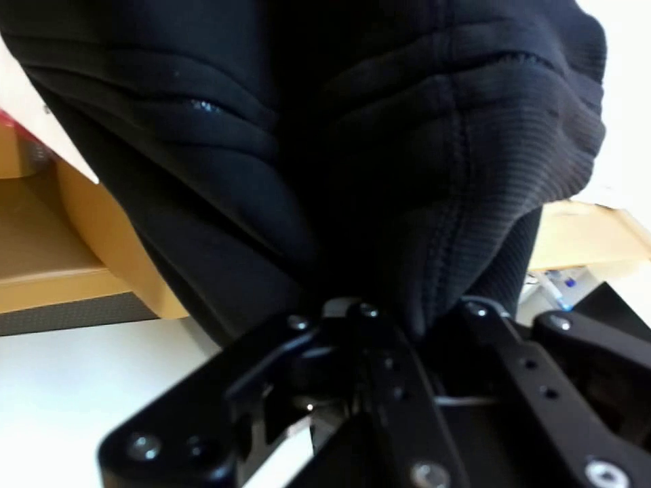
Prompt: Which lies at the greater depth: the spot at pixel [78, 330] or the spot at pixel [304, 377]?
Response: the spot at pixel [78, 330]

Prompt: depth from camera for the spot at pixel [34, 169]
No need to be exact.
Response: 105 centimeters

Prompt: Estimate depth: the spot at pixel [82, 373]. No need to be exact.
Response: 203 centimeters

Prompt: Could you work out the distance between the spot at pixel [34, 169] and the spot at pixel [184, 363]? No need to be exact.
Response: 144 centimeters

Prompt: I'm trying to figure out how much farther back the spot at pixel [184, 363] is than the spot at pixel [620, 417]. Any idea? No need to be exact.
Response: 219 centimeters

